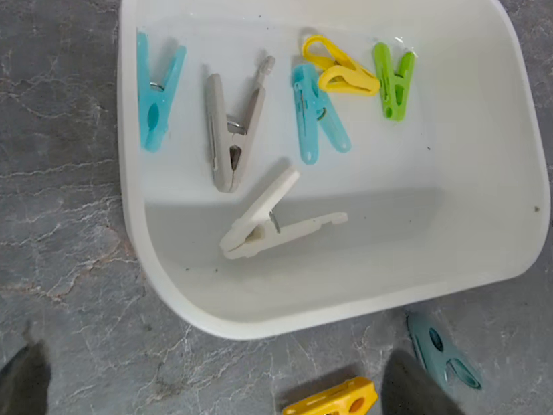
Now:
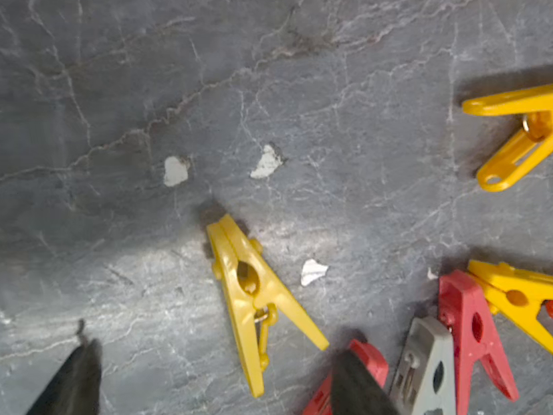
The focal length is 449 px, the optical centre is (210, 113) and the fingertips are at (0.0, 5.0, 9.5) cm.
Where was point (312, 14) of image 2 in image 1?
[173, 366]
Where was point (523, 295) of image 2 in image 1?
out of view
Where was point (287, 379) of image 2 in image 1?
out of view
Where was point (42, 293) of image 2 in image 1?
out of view
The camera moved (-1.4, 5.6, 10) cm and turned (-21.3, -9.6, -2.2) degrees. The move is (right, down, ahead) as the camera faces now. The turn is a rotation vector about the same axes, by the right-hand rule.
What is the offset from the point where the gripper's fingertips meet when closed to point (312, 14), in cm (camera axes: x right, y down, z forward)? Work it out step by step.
Match in image 1: (173, 366)
Lens distortion: small, but non-square pixels can throw off triangulation
Estimated depth ≈ 14.0 cm
Right of the camera ≈ 3.2 cm
Down from the camera ≈ -2.9 cm
From the fingertips = (right, down, depth) - fingertips = (3.2, -2.9, 14.0) - (0.0, 5.0, 9.5) = (3.2, -7.9, 4.5) cm
Between the fingers? no
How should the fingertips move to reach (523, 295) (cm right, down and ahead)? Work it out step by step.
Match in image 1: out of view, so can't triangulate
Estimated depth ≈ 16.6 cm
Right of the camera ≈ 11.6 cm
Down from the camera ≈ 6.3 cm
From the fingertips = (right, down, depth) - fingertips = (11.6, 6.3, 16.6) - (0.0, 5.0, 9.5) = (11.6, 1.3, 7.1) cm
Between the fingers? no
